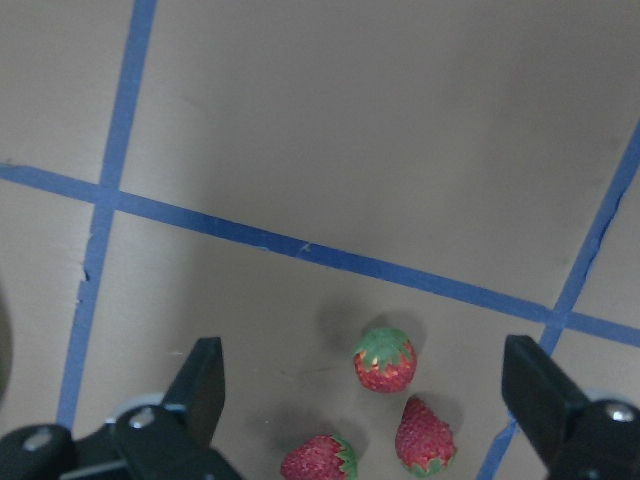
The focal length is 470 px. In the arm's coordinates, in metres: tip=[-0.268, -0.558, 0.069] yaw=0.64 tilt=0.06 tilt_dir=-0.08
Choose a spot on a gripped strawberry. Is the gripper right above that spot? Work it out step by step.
Gripped strawberry: at (327, 457)
Going straight down, the gripper lands at: (346, 276)
Offset right in the picture ≈ -0.012 m
Offset up in the picture ≈ -0.090 m
Picture right, in the arm's axes = (cos(yaw), sin(yaw)) = (cos(0.64), sin(0.64)) = (0.802, 0.597)
Picture up, in the arm's axes = (-sin(yaw), cos(yaw)) = (-0.597, 0.802)
Move = offset right * picture right + offset up * picture up = -0.012 * (0.802, 0.597) + (-0.090) * (-0.597, 0.802) = (0.044, -0.079) m
New position = tip + move = (-0.268, -0.558) + (0.044, -0.079) = (-0.224, -0.637) m
Length of the move = sqrt(0.044^2 + (-0.079)^2) = 0.090 m
Lined up (within 0.02 m)? 0.090 >= 0.02, so no
